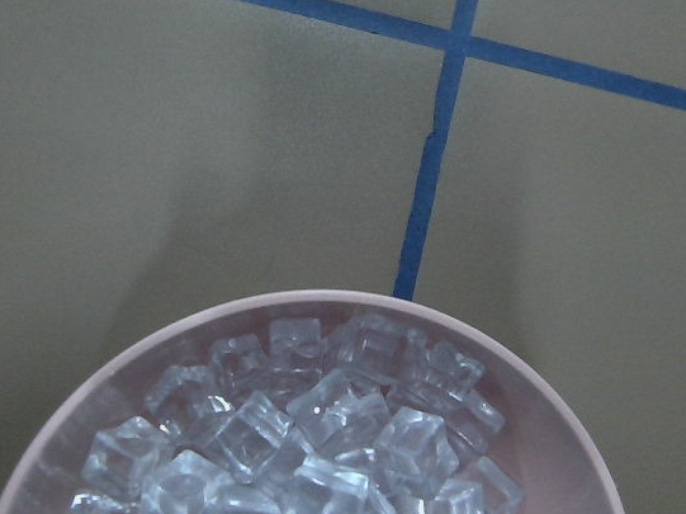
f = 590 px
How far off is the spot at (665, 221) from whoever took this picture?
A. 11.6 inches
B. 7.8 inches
A
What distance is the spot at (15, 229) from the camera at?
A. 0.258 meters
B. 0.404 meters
A
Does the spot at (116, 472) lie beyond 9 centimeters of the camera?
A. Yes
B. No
A
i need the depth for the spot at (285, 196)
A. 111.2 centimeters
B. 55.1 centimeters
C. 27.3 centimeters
C
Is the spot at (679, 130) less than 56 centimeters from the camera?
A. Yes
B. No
A
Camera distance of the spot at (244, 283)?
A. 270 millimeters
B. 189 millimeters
A
